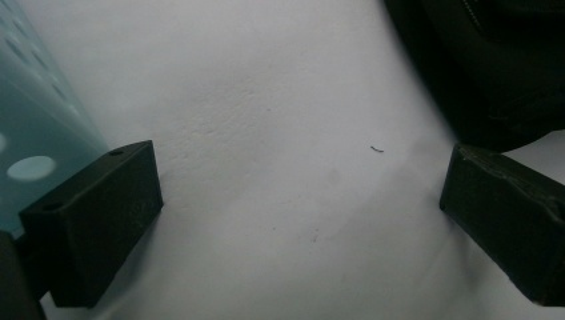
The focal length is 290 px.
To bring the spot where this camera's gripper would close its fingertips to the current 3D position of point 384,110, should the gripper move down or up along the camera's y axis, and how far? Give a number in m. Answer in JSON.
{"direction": "up", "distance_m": 0.025}

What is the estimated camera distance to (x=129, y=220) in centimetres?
7.0

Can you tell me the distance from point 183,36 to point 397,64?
0.09m

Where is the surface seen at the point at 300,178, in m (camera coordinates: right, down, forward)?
(0.006, 0.006, 0.097)

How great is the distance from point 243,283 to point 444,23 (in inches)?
4.89

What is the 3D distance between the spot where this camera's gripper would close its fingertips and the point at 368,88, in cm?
4.2

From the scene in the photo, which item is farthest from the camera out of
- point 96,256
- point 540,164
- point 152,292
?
point 540,164

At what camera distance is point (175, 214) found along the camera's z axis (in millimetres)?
90

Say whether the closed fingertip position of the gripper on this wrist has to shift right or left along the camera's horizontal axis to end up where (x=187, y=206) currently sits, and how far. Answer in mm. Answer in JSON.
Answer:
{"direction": "left", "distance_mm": 40}

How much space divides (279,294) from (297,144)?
0.05m

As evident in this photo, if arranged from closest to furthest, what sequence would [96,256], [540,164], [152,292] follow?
[96,256], [152,292], [540,164]

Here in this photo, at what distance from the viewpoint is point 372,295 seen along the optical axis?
3.24 inches

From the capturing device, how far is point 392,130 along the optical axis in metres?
0.11

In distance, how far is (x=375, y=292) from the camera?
0.08 metres

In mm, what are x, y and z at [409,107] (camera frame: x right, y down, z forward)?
(49, -20, 110)

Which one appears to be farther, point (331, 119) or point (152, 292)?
point (331, 119)

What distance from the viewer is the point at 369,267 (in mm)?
86

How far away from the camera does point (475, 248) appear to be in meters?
0.09

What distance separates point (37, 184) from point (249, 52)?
84 millimetres

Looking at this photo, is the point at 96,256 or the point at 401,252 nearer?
the point at 96,256

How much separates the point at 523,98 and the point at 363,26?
6.7 centimetres

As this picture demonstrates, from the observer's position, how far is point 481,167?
0.229 ft

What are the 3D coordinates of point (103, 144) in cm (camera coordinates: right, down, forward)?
(-5.9, -0.5, 9.5)

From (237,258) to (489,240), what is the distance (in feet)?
0.22

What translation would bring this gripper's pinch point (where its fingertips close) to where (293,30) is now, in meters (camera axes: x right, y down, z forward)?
(-0.005, -0.063, 0.012)

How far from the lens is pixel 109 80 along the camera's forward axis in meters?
0.11

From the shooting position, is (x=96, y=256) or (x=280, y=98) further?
(x=280, y=98)
